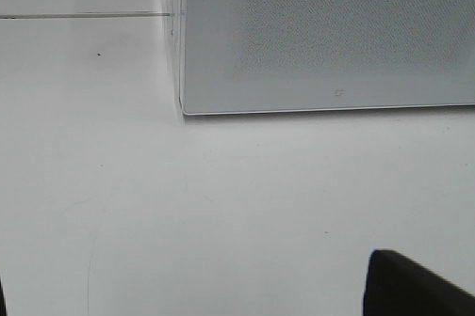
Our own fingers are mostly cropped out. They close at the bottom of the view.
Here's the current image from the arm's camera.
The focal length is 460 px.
Operator: How far must the jaws travel forward to reach the level of the microwave at (259, 46)?
Robot: Approximately 39.8 centimetres
Operator: Is the gripper pointing at the microwave at (259, 46) tightly enough, meaning within 4 centimetres?
Robot: No
